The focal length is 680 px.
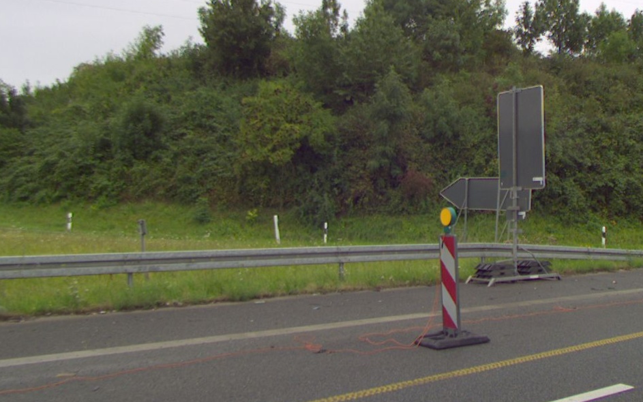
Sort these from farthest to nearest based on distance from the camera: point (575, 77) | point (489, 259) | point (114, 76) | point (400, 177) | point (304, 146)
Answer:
1. point (114, 76)
2. point (575, 77)
3. point (304, 146)
4. point (400, 177)
5. point (489, 259)

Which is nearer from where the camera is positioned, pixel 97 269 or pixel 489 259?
pixel 97 269

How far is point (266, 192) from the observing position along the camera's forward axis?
34.2 metres

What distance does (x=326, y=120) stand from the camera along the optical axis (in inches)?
1360

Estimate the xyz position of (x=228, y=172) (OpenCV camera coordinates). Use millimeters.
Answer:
(-4727, -1394, 35250)

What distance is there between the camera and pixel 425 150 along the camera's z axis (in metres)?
33.7

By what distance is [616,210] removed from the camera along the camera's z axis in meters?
33.4

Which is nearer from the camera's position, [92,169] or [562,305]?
[562,305]

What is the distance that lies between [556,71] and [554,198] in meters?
15.1

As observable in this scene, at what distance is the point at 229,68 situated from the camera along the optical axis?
4723 centimetres

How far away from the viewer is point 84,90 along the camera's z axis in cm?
5066

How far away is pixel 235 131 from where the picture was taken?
38691 mm

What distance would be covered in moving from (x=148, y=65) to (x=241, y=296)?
39181 mm

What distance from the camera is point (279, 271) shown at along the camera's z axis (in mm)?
13381

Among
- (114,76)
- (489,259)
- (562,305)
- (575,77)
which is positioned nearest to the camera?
(562,305)

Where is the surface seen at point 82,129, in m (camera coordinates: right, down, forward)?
(-12.92, -3.76, 38.34)

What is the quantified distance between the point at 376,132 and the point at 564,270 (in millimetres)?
18555

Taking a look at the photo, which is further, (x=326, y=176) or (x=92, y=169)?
(x=92, y=169)

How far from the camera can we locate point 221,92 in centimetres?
4234

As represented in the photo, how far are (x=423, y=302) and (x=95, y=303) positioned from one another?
4892 millimetres

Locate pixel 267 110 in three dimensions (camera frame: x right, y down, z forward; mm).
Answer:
(-2623, -4325, 34167)

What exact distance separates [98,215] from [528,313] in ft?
97.0

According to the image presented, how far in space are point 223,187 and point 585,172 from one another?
61.3ft
